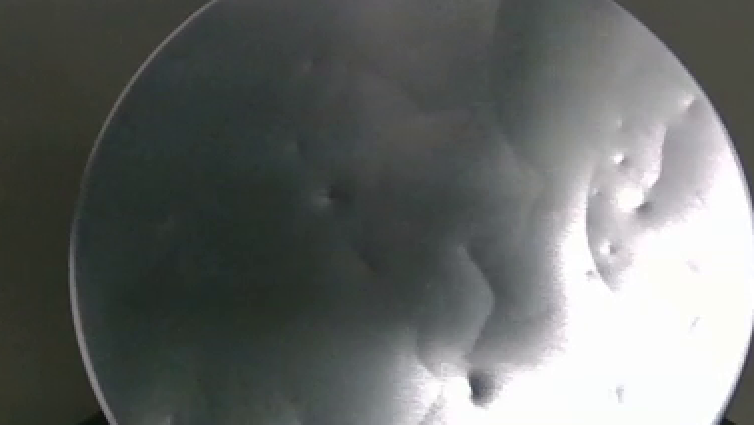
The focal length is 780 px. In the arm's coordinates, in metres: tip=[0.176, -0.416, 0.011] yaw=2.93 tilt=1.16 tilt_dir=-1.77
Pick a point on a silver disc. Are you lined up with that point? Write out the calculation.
Silver disc: at (413, 254)
Going straight down, the gripper lands at: (408, 384)
Gap right in the picture ≈ 0.003 m
Gap up in the picture ≈ 0.005 m
Picture right, in the arm's axes = (cos(yaw), sin(yaw)) = (cos(2.93), sin(2.93)) = (-0.978, 0.210)
Picture up, in the arm's axes = (-sin(yaw), cos(yaw)) = (-0.210, -0.978)
Move = gap right × picture right + gap up × picture up = 0.003 × (-0.978, 0.210) + 0.005 × (-0.210, -0.978) = (-0.004, -0.004) m
Goal = tip + move = (0.176, -0.416) + (-0.004, -0.004) = (0.172, -0.420) m
Length of the move = √((-0.004)² + (-0.004)²) = 0.006 m
Lined up (within 0.02 m)? 0.006 < 0.02, so yes
